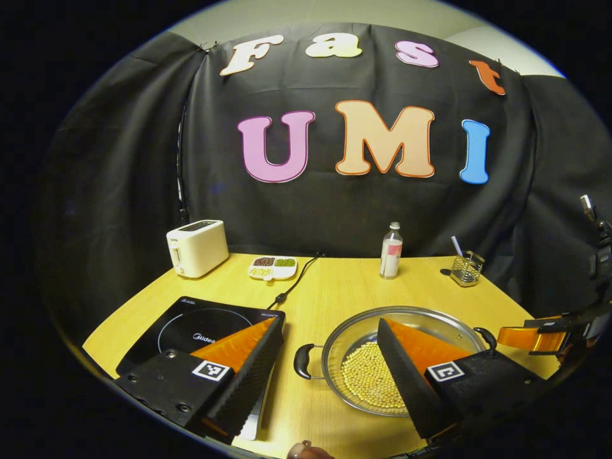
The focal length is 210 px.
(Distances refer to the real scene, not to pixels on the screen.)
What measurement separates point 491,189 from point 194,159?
46.41 inches

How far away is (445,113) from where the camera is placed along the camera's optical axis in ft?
1.526

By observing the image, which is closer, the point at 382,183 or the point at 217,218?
the point at 382,183

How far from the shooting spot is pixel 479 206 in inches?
20.96

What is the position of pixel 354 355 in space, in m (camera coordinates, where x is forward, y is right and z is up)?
(0.252, 0.067, -0.221)

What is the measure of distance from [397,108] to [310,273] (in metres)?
0.676

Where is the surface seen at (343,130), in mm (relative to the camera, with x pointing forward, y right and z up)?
(582, 114, 367)

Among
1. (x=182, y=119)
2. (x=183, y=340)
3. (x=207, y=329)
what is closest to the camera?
(x=183, y=340)

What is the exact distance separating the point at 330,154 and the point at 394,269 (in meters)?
0.456

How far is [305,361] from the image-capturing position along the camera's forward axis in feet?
0.670

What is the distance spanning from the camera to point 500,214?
50.0cm

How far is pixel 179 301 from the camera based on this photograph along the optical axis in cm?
36.4

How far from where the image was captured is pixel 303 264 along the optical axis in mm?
667

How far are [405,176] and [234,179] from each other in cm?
62.2

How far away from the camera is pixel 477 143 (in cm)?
46.1

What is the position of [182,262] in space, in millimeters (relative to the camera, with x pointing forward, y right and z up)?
(546, -392, -112)

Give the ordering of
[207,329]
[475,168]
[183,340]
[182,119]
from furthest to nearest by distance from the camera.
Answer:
[182,119] > [475,168] > [207,329] > [183,340]

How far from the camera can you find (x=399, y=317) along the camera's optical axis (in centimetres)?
30.6

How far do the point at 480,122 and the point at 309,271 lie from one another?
2.884ft

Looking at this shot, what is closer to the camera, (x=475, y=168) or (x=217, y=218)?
(x=475, y=168)

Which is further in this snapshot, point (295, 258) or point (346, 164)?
point (295, 258)

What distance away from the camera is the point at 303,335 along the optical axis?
1.136ft

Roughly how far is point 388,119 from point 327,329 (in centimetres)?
69.5
